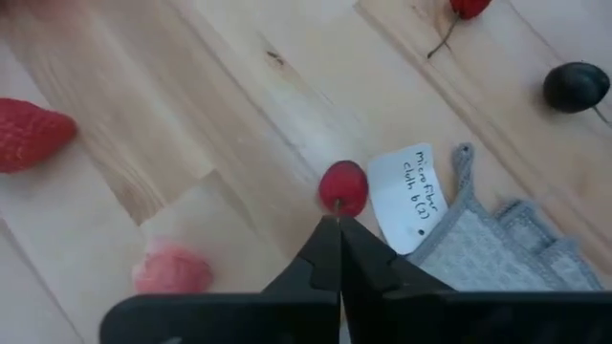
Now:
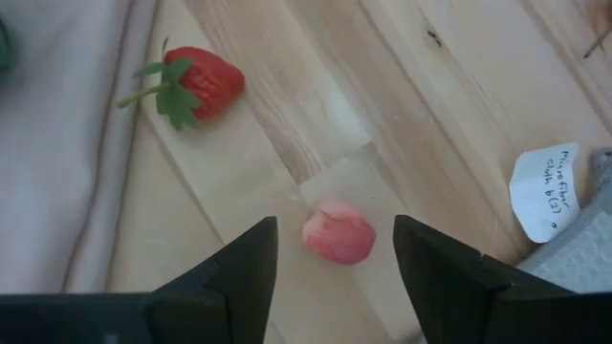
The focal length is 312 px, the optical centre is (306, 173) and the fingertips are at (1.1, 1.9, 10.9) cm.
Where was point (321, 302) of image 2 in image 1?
out of view
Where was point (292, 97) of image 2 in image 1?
[129, 136]
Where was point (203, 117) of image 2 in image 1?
[12, 166]
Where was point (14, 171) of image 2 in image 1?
out of view
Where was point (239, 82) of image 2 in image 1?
[68, 126]
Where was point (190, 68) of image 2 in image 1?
out of view
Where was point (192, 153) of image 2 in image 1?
[20, 205]
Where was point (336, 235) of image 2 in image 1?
[157, 275]
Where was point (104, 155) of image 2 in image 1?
out of view
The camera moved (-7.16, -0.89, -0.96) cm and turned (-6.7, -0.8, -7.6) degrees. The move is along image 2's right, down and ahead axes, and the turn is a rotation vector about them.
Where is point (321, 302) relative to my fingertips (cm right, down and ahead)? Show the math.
Same point in image 1: out of view, so can't triangulate
Estimated depth ≈ 14.8 cm
Right of the camera = (x − centre x) × depth / focal length = (321 − 306) × 14.8 / 312 = 0.7 cm
Down from the camera = (y − centre y) × depth / focal length = (302 − 173) × 14.8 / 312 = 6.1 cm
Offset = (right, down, depth) − fingertips = (0.7, 6.1, 14.8) − (1.1, 1.9, 10.9) = (-0.4, 4.2, 3.9) cm
Between the fingers? no
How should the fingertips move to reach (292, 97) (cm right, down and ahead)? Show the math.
Same point in image 1: (129, 136)
Lens distortion: small
Without the rotation = (129, 136) rotated by (6.7, 0.8, 7.6) degrees = (139, 75)
Shift in x = 139 − 292 = -153 px
Pixels from centre = 139 − 306 = -167 px
Depth = (focal length × move right − pixels from centre × move ahead) / shift = (312 × (-7.16) − (-167) × (-0.96)) / (-153) = (-2233.92 − 160.32) / (-153) = -2394.24 / (-153) = 15.6 cm
Right of the camera = (x − centre x) × depth / focal length = (292 − 306) × 15.6 / 312 = -0.7 cm
Down from the camera = (y − centre y) × depth / focal length = (97 − 173) × 15.6 / 312 = -3.8 cm
Offset = (right, down, depth) − fingertips = (-0.7, -3.8, 15.6) − (1.1, 1.9, 10.9) = (-1.8, -5.7, 4.7) cm
Between the fingers? no
